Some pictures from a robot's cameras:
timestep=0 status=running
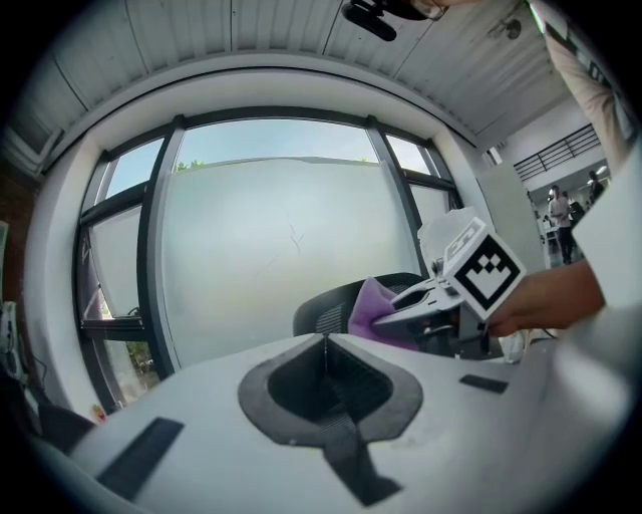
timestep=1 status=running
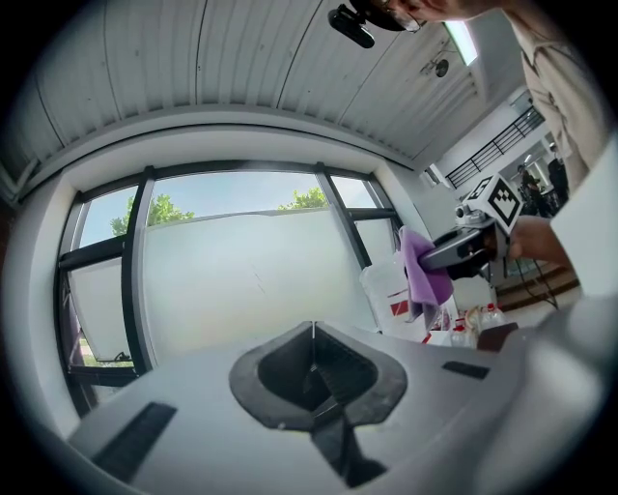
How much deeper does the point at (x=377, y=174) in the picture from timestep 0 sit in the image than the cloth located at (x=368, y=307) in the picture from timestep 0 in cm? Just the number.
86.5

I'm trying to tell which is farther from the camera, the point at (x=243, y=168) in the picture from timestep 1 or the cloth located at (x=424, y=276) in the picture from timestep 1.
point at (x=243, y=168) in the picture from timestep 1

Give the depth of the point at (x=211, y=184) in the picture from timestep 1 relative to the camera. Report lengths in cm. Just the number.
105.1

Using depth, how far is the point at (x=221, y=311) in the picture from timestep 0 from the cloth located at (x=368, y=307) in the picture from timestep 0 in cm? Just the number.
78.9

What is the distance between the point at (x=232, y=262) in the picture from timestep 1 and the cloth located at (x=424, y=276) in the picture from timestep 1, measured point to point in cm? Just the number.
99.3

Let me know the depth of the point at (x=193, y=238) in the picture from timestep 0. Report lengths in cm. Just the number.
68.6

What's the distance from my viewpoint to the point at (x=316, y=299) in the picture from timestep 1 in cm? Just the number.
103.2

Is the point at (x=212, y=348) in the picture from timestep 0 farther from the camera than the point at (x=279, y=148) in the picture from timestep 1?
No.

